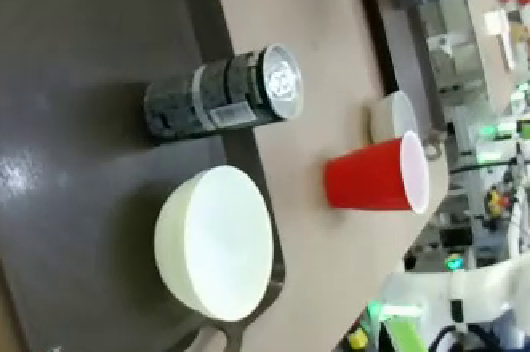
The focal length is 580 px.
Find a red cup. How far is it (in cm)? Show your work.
Pixel: (385, 175)
Edge pixels: (376, 144), (376, 208)
Size in the image = 208 - 144 = 64 px
Actual size ≈ 7.5 cm
Distance = focal length * actual size / size in the image = 580 * 7.5 / 64 = 68.0 cm
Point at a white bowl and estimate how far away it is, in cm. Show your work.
Pixel: (215, 231)
Edge pixels: (212, 168), (212, 317)
Size in the image = 317 - 168 = 149 px
Actual size ≈ 10.4 cm
Distance = focal length * actual size / size in the image = 580 * 10.4 / 149 = 40.5 cm
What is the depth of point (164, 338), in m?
0.417
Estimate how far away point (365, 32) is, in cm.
91.9
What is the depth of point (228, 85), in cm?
37.8
